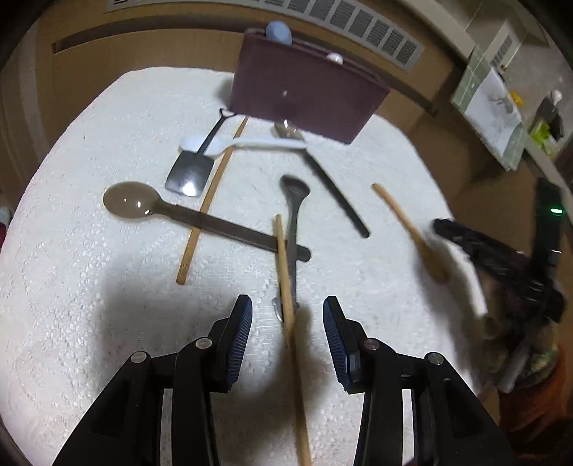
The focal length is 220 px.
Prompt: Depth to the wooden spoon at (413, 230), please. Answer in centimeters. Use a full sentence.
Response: The distance between the lens and the wooden spoon at (413, 230) is 23.8cm.

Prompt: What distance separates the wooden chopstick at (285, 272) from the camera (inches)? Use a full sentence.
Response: Along the camera's viewing axis, the wooden chopstick at (285, 272) is 5.8in out.

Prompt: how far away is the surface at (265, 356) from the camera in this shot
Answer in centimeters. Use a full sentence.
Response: Measured from the camera, the surface at (265, 356) is 11.7cm away.

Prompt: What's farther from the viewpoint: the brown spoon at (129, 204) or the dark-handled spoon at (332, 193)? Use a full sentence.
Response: Of the pair the brown spoon at (129, 204) and the dark-handled spoon at (332, 193), the one farther out is the dark-handled spoon.

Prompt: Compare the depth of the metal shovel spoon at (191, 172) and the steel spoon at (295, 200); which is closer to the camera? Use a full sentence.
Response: Weighing the metal shovel spoon at (191, 172) against the steel spoon at (295, 200) for camera distance, the nearer is the metal shovel spoon.

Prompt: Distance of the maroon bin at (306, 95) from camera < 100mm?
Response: No.

